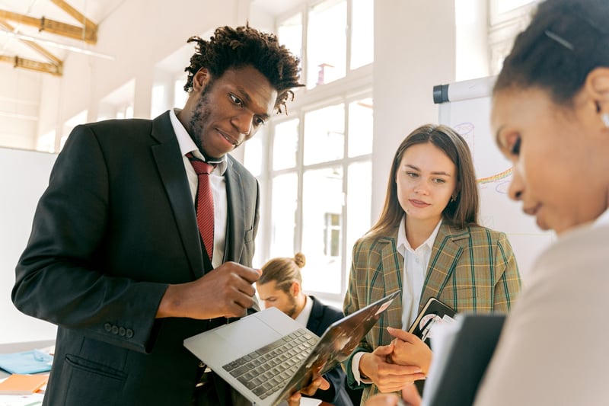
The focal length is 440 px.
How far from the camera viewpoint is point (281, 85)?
142 cm

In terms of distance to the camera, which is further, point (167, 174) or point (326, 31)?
point (326, 31)

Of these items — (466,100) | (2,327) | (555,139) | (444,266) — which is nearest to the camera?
(555,139)

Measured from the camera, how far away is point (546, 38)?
0.41m

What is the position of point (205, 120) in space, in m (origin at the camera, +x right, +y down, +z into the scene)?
(-0.29, -0.24, 1.29)

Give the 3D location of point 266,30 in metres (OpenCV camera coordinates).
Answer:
(-0.36, -1.65, 4.20)

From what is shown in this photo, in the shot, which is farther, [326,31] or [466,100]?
[326,31]

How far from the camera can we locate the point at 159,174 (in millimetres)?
1143

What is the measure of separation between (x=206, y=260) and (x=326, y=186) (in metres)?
2.75

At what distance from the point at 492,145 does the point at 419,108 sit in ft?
2.28

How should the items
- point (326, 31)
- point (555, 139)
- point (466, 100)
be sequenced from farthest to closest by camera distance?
point (326, 31), point (466, 100), point (555, 139)

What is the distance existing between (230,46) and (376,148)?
1520 mm

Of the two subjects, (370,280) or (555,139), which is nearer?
(555,139)

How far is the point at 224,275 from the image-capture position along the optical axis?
0.96 meters

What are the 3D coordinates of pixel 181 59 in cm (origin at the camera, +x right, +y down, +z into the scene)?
(-152, -178, 544)

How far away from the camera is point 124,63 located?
6645 mm

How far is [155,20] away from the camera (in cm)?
584

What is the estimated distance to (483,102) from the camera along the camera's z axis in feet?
6.26

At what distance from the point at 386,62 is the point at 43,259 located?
88.4 inches

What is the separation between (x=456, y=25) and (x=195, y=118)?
1698 mm

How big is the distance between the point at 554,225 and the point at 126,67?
707 centimetres

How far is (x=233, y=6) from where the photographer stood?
169 inches

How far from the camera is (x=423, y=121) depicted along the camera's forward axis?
2.46 metres
